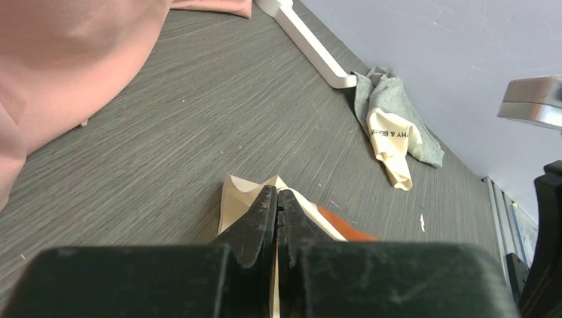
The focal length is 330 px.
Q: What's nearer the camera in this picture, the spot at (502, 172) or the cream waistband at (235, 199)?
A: the cream waistband at (235, 199)
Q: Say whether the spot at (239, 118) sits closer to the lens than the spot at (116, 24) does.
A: no
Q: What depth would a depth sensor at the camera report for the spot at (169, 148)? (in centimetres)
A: ~24.7 cm
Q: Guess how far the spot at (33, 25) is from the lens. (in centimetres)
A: ~13.9 cm
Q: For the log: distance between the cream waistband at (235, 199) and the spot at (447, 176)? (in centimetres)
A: ~42.5 cm
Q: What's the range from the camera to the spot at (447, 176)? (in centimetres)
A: ~54.1 cm
